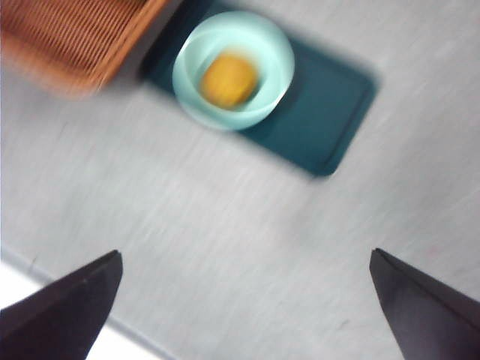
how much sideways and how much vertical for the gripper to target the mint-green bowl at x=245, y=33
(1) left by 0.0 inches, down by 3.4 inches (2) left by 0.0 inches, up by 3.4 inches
(2)
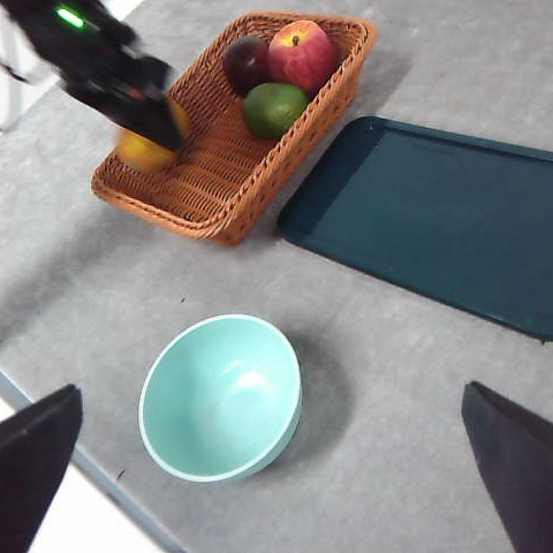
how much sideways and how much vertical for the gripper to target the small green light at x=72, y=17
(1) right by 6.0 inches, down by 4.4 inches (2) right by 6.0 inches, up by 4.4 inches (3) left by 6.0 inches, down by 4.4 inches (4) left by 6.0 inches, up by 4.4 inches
(4)
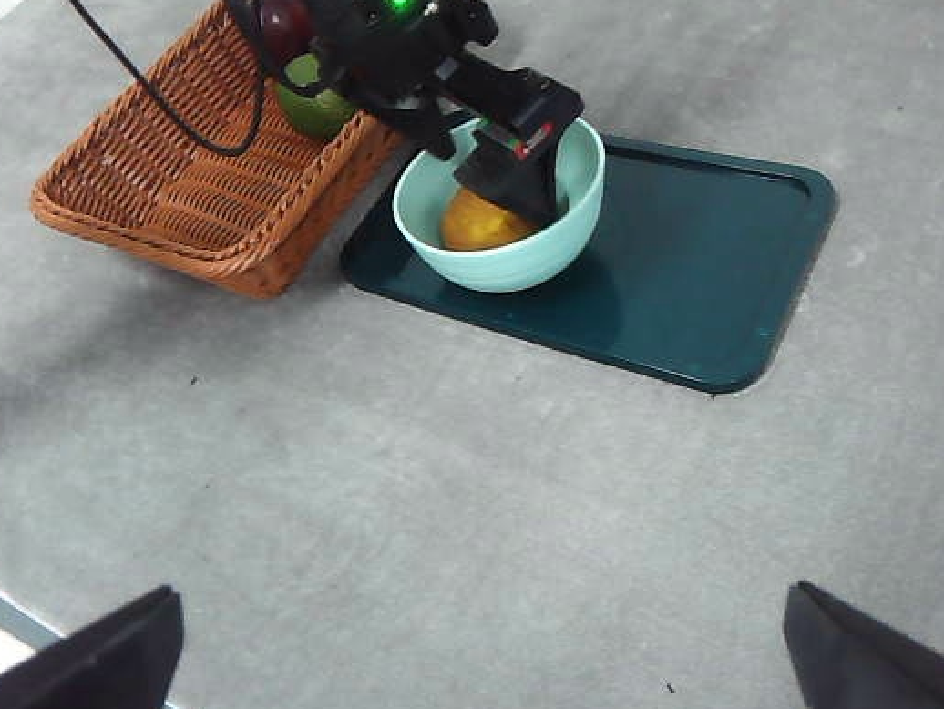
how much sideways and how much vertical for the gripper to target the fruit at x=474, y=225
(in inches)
Left by 0.2 inches, up by 0.2 inches
